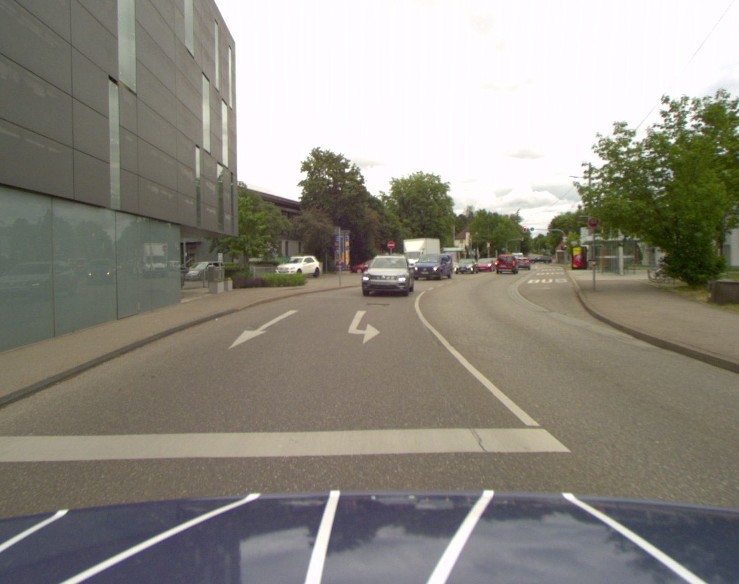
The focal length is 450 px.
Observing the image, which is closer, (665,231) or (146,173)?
(146,173)

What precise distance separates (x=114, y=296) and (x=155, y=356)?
13.4ft

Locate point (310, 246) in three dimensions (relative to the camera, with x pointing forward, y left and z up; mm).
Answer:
(43492, 5912, 4462)

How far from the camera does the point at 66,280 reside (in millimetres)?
8876

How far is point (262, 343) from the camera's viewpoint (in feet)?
29.0

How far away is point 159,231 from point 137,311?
110 inches

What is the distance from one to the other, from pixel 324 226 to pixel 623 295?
2794cm

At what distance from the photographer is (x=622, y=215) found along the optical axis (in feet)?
56.2

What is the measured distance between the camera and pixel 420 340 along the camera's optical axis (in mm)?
9209

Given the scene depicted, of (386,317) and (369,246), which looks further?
(369,246)

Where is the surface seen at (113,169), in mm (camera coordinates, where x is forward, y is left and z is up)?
(10714, 6432, 3052)

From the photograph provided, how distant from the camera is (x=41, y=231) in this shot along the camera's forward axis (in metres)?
8.01

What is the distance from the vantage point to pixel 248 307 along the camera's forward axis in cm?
1385

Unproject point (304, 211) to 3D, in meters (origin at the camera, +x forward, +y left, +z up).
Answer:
(46.17, 6.98, 8.40)

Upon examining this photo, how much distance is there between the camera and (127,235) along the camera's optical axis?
37.6 ft

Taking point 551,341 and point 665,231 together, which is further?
point 665,231

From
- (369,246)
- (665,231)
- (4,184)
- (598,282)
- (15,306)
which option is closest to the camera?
(4,184)

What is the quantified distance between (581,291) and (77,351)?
726 inches

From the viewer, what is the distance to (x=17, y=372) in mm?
6477

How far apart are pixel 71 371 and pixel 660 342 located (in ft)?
32.9

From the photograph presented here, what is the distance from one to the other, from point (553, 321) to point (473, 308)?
3068mm

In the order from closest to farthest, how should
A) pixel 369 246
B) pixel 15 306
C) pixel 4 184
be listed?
pixel 4 184, pixel 15 306, pixel 369 246

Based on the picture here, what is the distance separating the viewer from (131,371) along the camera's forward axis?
6730mm
